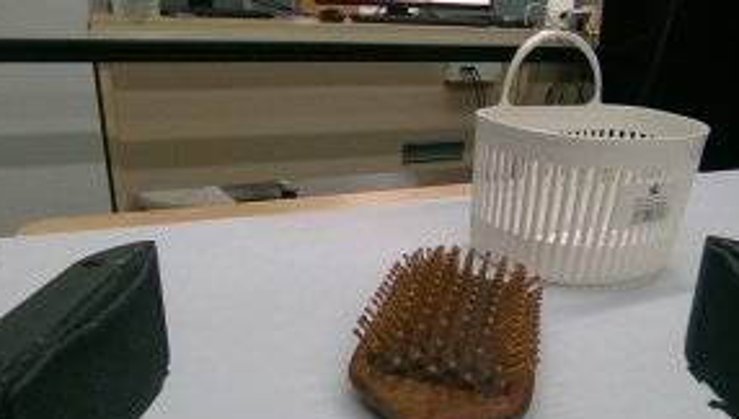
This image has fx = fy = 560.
Operator: What's the distance from my viewpoint to the point at <112, 205> in m?
Robot: 1.38
Operator: Need depth of the point at <481, 73> from the camera. I need it in m.
Robot: 1.63
Operator: Which object, the point at <600, 293> or the point at <316, 73>, has more distance to the camera?
Robot: point at <316, 73>
Operator: Distance, the point at <112, 205> to the point at <735, 148> in m?
Robot: 1.46
